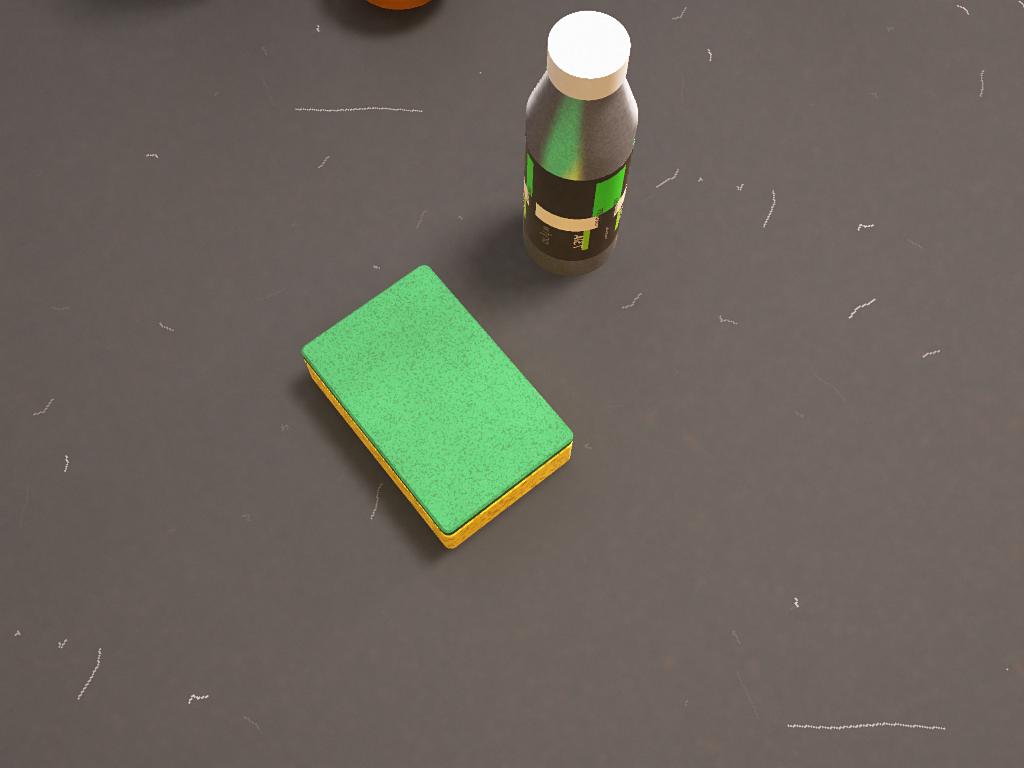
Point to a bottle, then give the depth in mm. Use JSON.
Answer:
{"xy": [578, 145], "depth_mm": 442}

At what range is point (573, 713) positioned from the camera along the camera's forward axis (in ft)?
1.518

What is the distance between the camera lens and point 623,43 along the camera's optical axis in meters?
0.417

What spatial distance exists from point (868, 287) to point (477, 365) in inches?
7.50

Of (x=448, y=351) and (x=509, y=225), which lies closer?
(x=448, y=351)

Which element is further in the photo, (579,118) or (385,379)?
(385,379)

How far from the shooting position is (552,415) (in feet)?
1.575

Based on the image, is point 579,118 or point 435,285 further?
point 435,285

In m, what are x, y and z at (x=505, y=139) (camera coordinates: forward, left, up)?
(0.565, 0.003, 0.120)

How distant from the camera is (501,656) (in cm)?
47.1

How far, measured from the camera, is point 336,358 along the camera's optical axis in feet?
1.606

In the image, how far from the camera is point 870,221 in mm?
549

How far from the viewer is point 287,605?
47.9cm

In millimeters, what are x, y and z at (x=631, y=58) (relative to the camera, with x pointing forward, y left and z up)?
(584, -61, 166)

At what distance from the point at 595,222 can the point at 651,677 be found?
7.56 inches

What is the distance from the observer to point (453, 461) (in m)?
0.472

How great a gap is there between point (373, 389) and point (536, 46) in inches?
8.45

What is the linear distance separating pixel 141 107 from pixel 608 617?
1.110 feet
